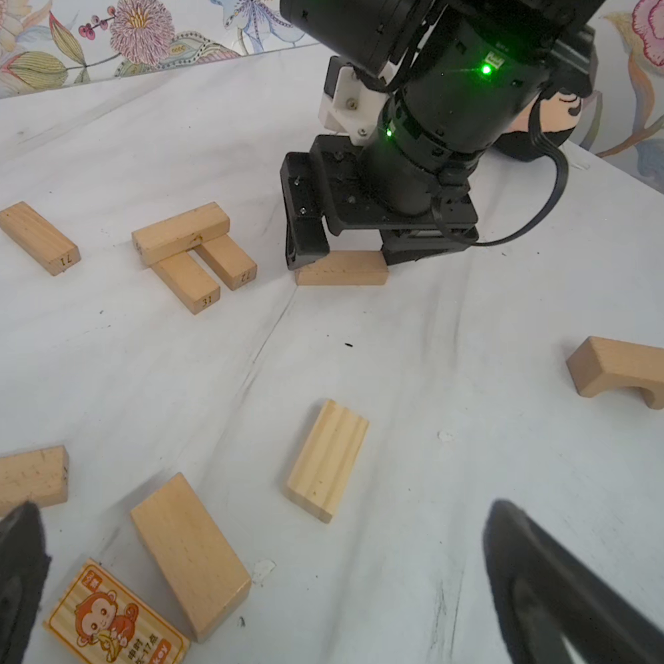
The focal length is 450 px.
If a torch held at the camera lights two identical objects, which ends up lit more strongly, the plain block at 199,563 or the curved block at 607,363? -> The plain block.
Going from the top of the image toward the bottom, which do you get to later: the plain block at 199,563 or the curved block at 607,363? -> The plain block.
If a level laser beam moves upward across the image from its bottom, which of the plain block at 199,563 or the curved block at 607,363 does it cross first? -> The plain block.
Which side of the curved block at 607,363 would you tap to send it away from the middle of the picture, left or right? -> Left.
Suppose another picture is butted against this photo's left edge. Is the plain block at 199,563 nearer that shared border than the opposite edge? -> Yes.
